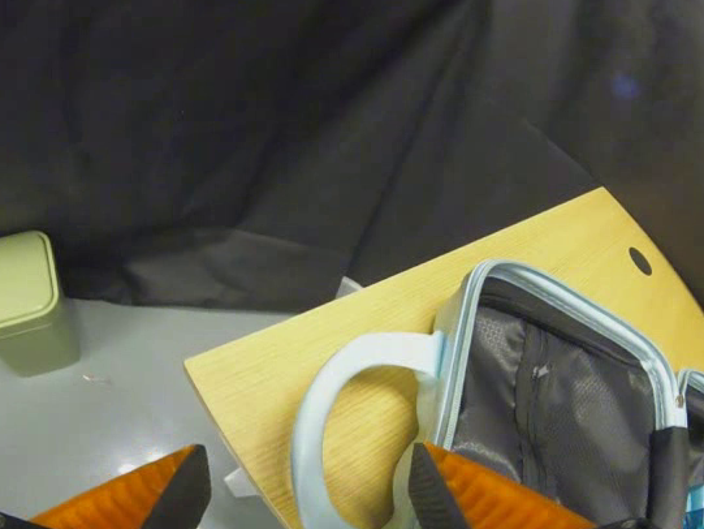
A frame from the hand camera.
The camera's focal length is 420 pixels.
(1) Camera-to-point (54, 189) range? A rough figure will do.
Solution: About 48 centimeters.
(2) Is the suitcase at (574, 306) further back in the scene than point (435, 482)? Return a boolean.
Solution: True
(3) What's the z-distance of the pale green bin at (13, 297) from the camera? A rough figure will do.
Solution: About 50 centimeters.
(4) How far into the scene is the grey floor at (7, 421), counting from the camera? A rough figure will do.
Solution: About 57 centimeters.
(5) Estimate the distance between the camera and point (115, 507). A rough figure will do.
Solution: About 8 centimeters.
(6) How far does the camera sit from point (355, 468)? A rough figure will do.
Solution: About 18 centimeters.
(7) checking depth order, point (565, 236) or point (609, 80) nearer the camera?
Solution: Point (565, 236).
